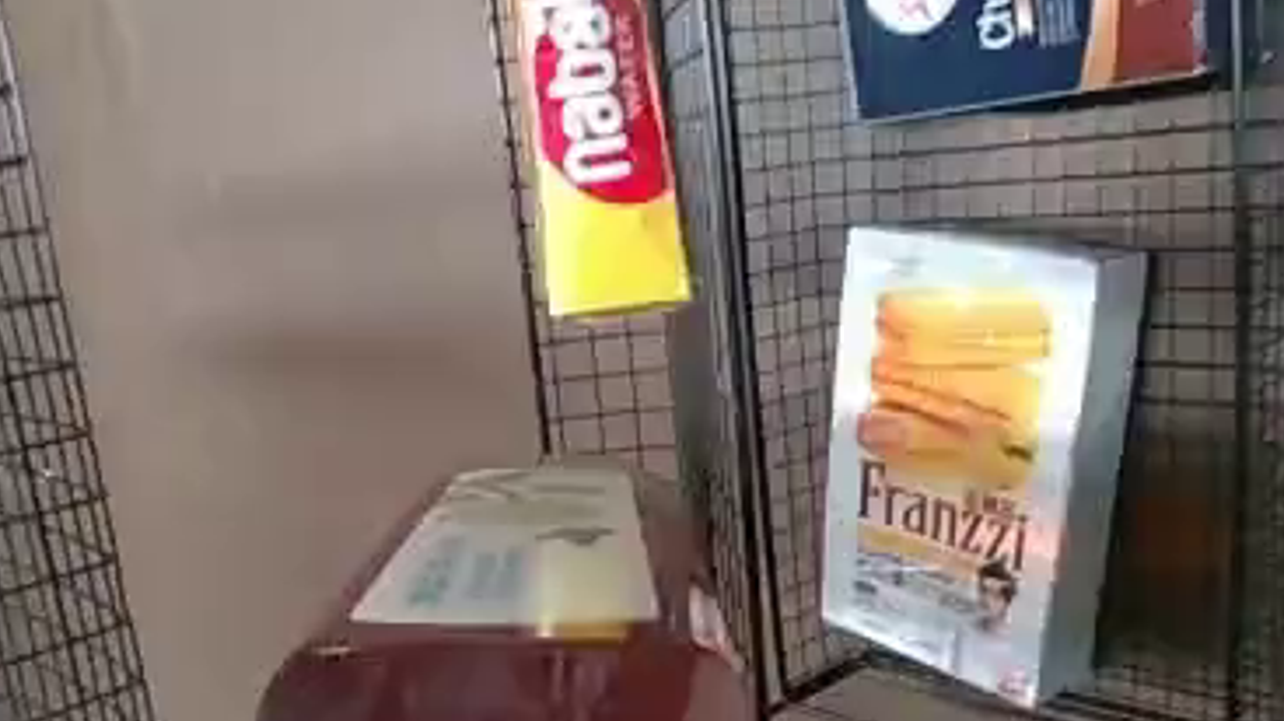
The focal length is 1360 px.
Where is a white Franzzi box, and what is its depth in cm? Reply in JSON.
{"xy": [988, 355], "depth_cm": 45.6}
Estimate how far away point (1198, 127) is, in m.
0.433
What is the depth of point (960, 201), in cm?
50.0
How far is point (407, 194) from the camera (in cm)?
75.6
